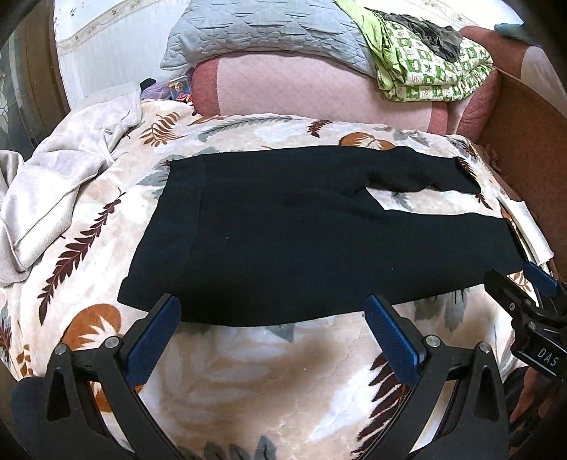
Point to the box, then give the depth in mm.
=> no box in view
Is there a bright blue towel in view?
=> no
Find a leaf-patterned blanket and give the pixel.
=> 248,375
